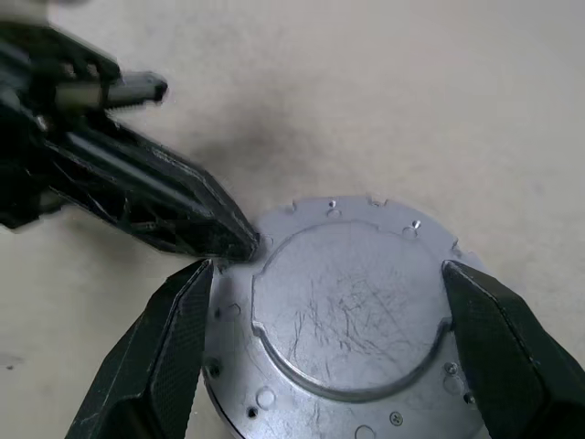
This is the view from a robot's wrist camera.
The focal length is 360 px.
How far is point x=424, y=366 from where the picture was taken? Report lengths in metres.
I'd say 0.088m.

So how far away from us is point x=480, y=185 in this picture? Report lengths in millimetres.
About 149mm from the camera.

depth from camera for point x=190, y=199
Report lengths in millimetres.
96mm or so.

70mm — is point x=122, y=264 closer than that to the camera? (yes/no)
no

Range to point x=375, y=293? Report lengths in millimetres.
Around 99mm.

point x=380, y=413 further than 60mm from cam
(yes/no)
yes

